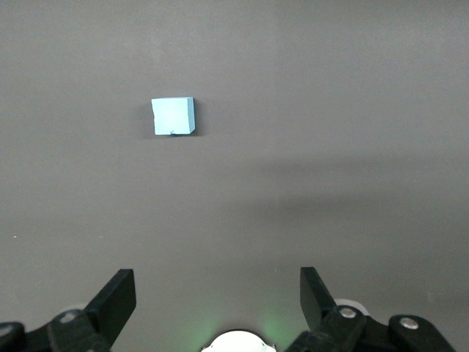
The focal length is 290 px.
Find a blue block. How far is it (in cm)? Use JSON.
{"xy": [173, 113], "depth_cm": 48.1}
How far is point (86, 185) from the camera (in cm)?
58.2
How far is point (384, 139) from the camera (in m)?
0.549
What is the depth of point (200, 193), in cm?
58.5
